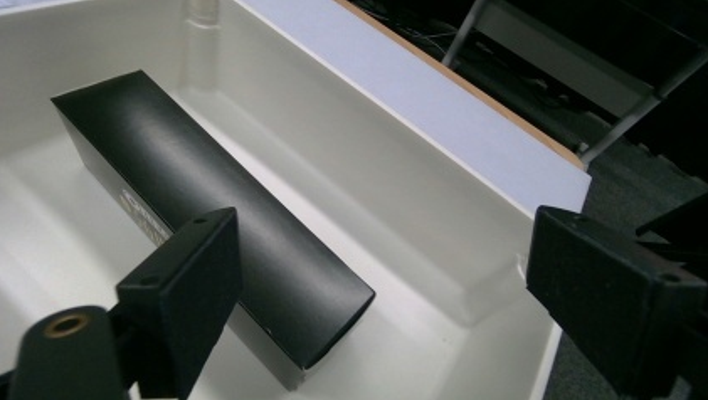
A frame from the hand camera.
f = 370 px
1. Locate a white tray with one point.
(392, 190)
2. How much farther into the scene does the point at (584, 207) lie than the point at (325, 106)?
About 1.308 m
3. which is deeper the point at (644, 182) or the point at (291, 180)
The point at (644, 182)
